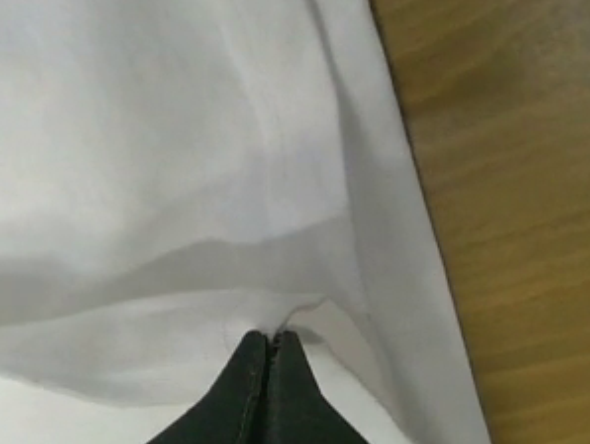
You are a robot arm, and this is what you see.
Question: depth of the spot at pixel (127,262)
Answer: 207 millimeters

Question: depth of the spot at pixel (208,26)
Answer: 165 millimeters

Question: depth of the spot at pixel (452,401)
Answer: 214 millimeters

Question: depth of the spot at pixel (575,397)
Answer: 208 millimeters

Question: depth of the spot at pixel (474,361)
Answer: 207 millimeters

